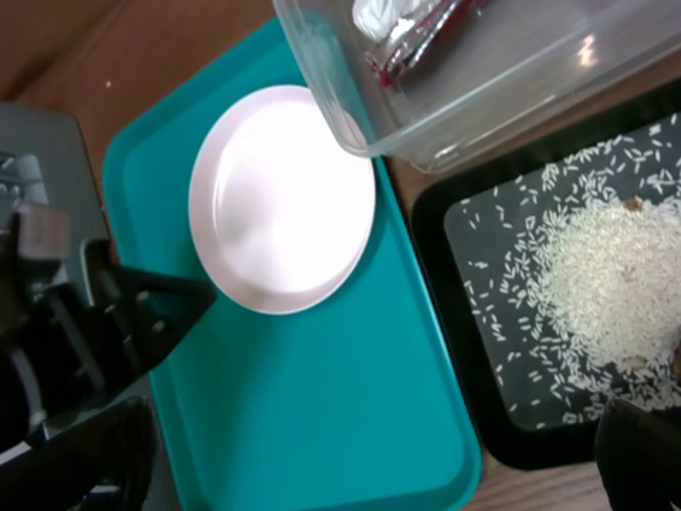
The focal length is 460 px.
Question: How big is the sideways gap from the hand to the teal tray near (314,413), and which way?
Answer: 5.2 cm to the left

Question: How far is the teal tray in front of your fingers, counting only the direction they point?
Answer: approx. 22.3 cm

Question: In the direction the gripper is pointing, how far off is the white plate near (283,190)?
Answer: approx. 30.9 cm

Question: In this wrist-cam shot, is the white plate on the left or the right side of the fingers?
Answer: left

